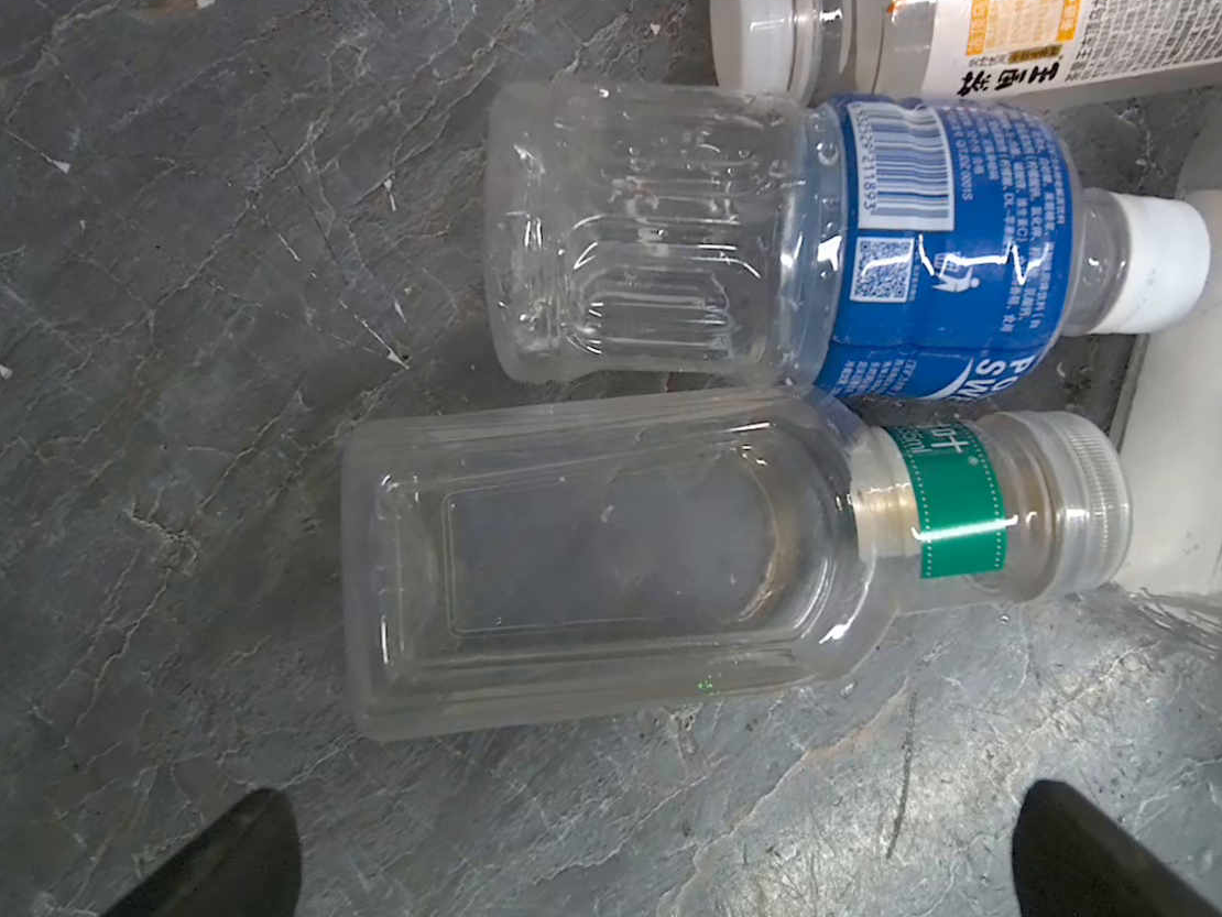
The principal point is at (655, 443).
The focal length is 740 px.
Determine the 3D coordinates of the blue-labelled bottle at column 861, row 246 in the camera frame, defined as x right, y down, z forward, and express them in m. (0.040, -0.031, 0.144)
